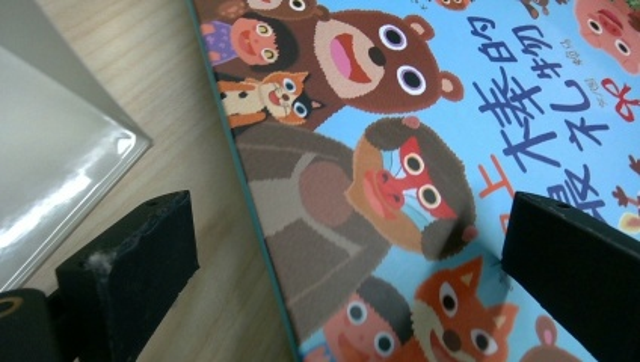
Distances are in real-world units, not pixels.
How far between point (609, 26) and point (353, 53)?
164 mm

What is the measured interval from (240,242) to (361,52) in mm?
72

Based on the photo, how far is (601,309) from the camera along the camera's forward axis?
0.206 feet

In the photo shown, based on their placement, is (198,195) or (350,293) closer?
(350,293)

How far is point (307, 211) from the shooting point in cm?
7.6

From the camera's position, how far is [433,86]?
105mm

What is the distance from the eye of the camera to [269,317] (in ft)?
0.342

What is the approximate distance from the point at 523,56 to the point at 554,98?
0.021 metres

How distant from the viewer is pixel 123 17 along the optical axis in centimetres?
12.1

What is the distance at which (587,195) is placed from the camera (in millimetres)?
109

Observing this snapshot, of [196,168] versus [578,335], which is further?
[196,168]

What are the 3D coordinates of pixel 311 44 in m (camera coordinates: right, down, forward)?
(-0.002, -0.040, 0.096)

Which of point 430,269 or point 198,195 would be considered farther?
point 198,195

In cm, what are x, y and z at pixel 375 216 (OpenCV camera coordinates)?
(1.4, 0.9, 8.1)

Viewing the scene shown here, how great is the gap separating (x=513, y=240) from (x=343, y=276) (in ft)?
0.149

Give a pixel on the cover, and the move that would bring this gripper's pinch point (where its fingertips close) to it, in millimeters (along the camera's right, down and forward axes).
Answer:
[363, 98], offset (3, -31, -19)

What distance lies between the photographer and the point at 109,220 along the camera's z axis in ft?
0.323

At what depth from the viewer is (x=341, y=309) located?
2.75 inches
